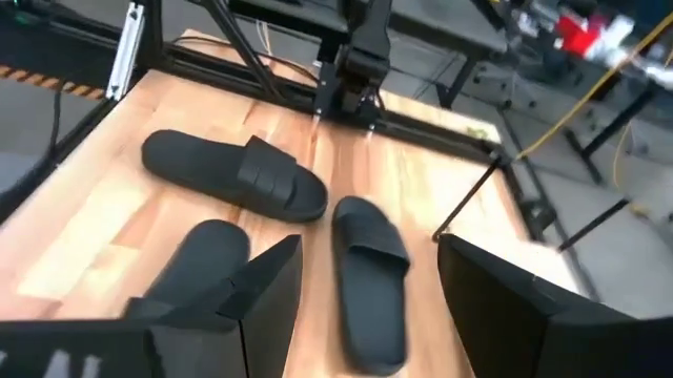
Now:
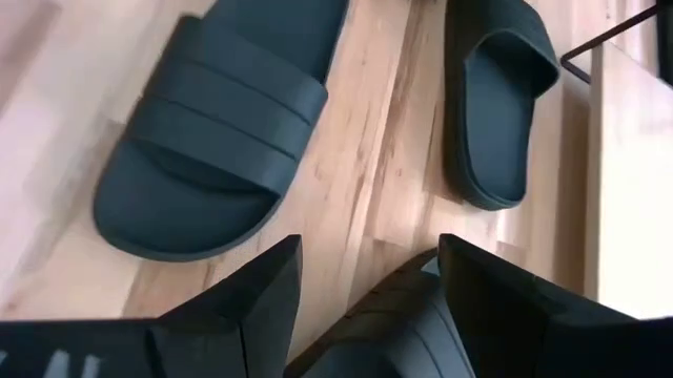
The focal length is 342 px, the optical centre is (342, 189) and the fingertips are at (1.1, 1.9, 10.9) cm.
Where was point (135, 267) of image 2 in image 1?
out of view
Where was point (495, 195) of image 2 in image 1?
[381, 363]
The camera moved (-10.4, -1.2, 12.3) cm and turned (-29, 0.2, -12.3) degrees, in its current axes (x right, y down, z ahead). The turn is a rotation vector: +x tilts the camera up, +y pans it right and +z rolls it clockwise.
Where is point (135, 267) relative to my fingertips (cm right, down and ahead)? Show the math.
In image 1: out of view, so can't triangulate
Depth by eye ≈ 18.9 cm
Right of the camera ≈ -11.6 cm
Down from the camera ≈ 4.3 cm
From the fingertips = (right, down, depth) - fingertips = (-11.6, 4.3, 18.9) - (1.1, 1.9, 10.9) = (-12.7, 2.4, 8.0) cm
If I closed now, would that point be between the fingertips? no
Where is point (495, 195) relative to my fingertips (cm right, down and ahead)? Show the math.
In image 1: (381, 363)
Lens distortion: small
Without the rotation = (381, 363) rotated by (29, -0.2, 12.3) degrees = (359, 182)
Shift in x = 359 - 495 = -136 px
Pixels from centre = 359 - 342 = 17 px
Depth = (focal length × move right - pixels from centre × move ahead) / shift = (342 × (-10.4) - 17 × 12.3) / (-136) = (-3556.8 - 209.1) / (-136) = -3765.9 / (-136) = 27.7 cm
Right of the camera = (x - centre x) × depth / focal length = (495 - 342) × 27.7 / 342 = 12.4 cm
Down from the camera = (y - centre y) × depth / focal length = (195 - 189) × 27.7 / 342 = 0.5 cm
From the fingertips = (right, down, depth) - fingertips = (12.4, 0.5, 27.7) - (1.1, 1.9, 10.9) = (11.3, -1.4, 16.8) cm
If I closed now, would that point be between the fingertips? no
